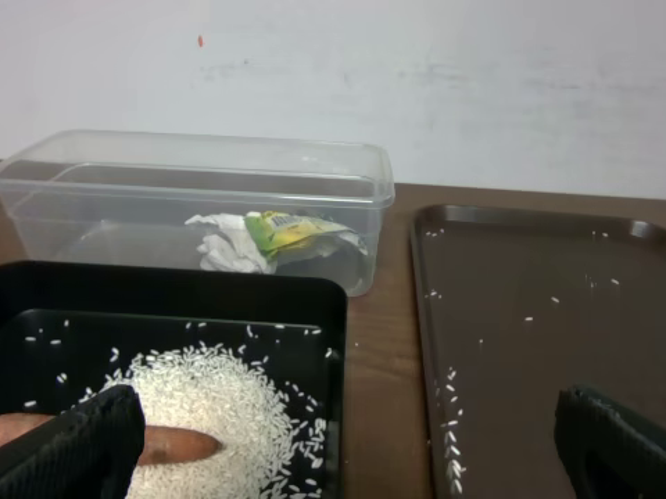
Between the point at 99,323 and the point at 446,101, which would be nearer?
the point at 99,323

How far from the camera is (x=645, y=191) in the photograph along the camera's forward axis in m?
0.60

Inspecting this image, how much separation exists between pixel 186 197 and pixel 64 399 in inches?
6.10

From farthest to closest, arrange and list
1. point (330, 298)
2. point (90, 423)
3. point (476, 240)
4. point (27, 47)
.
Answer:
1. point (27, 47)
2. point (476, 240)
3. point (330, 298)
4. point (90, 423)

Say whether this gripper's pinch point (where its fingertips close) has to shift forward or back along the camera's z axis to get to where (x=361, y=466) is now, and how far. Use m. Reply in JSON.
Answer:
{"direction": "forward", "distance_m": 0.165}

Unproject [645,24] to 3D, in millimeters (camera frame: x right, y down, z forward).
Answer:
(356, -257, 496)

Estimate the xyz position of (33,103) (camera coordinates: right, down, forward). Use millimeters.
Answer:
(-389, -191, 594)

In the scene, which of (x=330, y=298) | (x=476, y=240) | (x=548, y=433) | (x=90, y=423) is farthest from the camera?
(x=476, y=240)

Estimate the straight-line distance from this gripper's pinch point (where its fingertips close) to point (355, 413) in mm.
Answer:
209

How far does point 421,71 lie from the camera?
540mm

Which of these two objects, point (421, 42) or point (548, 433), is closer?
point (548, 433)

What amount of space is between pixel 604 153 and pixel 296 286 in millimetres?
473

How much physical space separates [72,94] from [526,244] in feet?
1.92

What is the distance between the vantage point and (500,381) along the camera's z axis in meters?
0.31

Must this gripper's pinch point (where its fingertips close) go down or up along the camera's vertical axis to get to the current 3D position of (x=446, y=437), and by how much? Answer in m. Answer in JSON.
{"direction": "down", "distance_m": 0.082}

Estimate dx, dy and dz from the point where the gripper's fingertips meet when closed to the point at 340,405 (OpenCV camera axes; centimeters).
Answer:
(0.3, 6.5, 18.8)

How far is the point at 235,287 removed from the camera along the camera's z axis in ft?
1.14

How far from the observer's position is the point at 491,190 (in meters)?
0.60

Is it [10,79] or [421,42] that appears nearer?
[421,42]

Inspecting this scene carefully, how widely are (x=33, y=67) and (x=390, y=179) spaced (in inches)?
19.50

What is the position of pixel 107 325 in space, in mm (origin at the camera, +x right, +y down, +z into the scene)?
(-174, 58, 352)

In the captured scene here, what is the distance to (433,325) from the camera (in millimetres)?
363

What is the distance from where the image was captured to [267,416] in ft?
0.93

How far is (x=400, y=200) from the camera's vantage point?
0.57 m

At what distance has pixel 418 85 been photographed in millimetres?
549

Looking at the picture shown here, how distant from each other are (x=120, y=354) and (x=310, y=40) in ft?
1.32

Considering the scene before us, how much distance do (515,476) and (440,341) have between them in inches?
4.40
